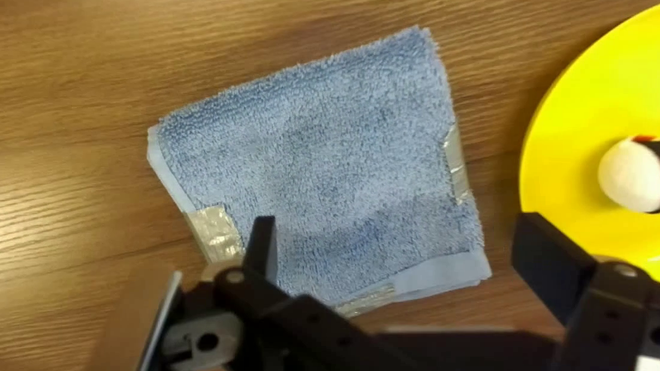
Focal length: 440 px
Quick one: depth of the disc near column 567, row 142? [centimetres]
~26.5cm

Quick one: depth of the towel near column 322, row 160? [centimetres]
~26.2cm

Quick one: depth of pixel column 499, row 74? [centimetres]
~25.6cm

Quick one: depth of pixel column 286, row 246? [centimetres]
~27.9cm

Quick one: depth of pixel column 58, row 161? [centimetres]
~25.8cm

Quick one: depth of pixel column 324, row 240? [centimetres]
~27.9cm

